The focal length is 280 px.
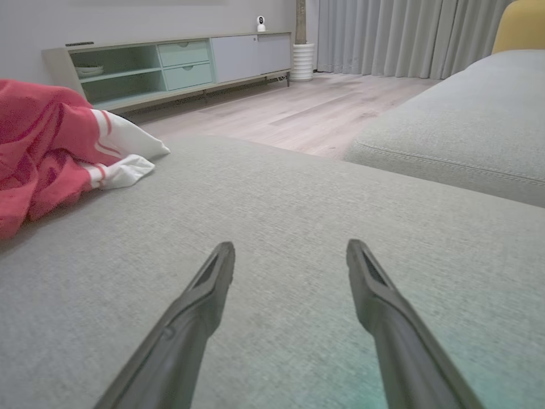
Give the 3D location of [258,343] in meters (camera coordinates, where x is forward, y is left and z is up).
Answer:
(0.121, 0.007, -0.062)

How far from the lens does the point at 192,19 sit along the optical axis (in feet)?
7.955

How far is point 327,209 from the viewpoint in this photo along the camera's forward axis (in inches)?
8.57

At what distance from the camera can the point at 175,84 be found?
6.964ft

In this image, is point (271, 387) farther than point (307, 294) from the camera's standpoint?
No

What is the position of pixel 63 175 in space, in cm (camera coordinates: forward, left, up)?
(25.4, 18.4, 2.5)

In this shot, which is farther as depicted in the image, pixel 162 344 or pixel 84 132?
pixel 84 132

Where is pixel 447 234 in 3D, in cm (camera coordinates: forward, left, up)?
(17.8, -11.6, -2.0)

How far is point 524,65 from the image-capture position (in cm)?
101.5

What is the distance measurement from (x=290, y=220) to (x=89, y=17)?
2428 mm

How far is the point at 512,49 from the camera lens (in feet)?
6.265

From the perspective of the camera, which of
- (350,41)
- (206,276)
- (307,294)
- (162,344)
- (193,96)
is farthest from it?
(350,41)

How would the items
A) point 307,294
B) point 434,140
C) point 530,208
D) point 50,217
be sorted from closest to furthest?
point 307,294 < point 530,208 < point 50,217 < point 434,140

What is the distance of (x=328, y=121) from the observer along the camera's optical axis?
1.836 metres

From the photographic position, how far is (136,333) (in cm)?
13.4

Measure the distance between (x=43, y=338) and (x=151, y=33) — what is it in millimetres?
2611

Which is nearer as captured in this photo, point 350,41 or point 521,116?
point 521,116

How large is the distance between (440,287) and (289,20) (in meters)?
3.713

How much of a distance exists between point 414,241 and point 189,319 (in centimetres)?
15.1

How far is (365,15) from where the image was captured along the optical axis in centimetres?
331.6

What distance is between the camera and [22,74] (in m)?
1.746

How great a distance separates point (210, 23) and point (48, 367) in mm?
2964

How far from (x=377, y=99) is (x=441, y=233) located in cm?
240.1
